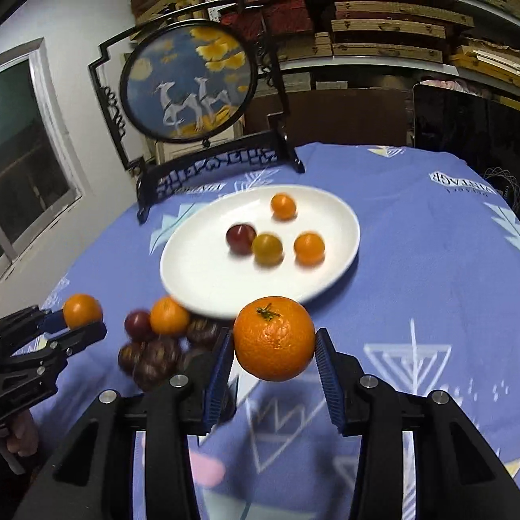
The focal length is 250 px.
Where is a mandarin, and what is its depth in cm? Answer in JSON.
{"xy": [275, 338], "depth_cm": 10.9}
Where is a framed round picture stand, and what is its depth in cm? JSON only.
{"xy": [190, 79], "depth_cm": 38.0}
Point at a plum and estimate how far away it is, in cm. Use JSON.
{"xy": [138, 325], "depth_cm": 23.3}
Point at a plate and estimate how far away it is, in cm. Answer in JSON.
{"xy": [197, 271], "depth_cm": 30.9}
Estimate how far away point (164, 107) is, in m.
0.405
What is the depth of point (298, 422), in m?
0.167
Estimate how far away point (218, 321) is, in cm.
23.3
